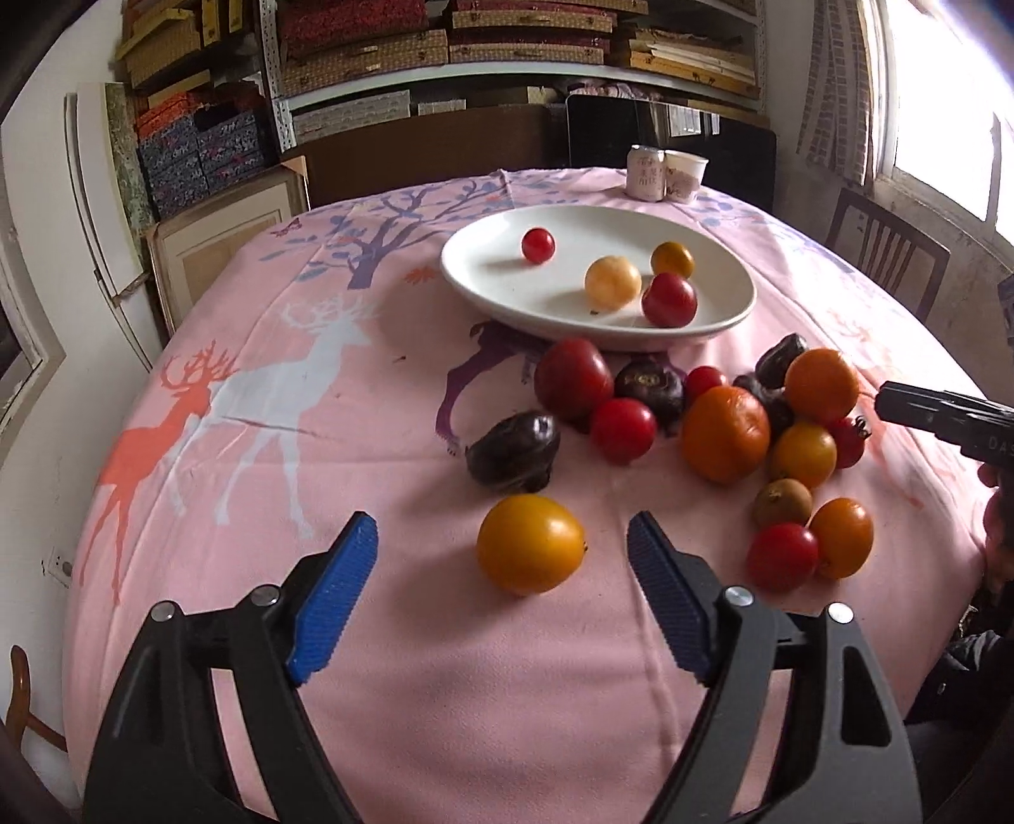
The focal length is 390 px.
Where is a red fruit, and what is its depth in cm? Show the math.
Location: (625, 427)
Endpoints: (605, 402), (641, 456)
Span in the image = sqrt((641 - 605)^2 + (456 - 402)^2) = 65 px
Actual span ≈ 3.1 cm
Distance = focal length * actual span / span in the image = 390 * 3.1 / 65 = 18.6 cm
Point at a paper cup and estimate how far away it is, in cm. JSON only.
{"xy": [684, 170], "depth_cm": 48.1}
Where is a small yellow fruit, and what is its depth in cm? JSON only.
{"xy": [610, 279], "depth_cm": 25.6}
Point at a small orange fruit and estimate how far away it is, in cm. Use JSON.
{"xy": [822, 381], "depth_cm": 15.0}
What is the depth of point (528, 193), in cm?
53.7
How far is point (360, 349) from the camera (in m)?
0.262
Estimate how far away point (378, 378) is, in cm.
23.9
